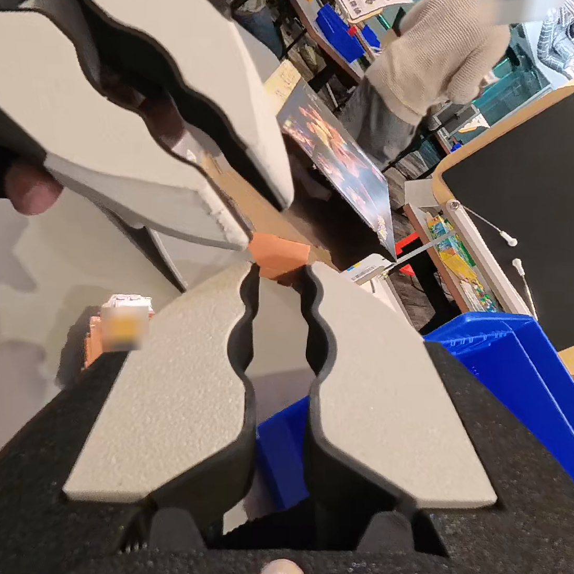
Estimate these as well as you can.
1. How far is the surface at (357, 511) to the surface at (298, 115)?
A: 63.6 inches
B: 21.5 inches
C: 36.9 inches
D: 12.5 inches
B
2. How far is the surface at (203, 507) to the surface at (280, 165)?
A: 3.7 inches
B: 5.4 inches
A
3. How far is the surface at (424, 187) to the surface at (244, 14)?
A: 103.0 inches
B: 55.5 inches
A
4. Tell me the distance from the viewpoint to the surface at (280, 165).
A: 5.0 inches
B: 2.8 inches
A
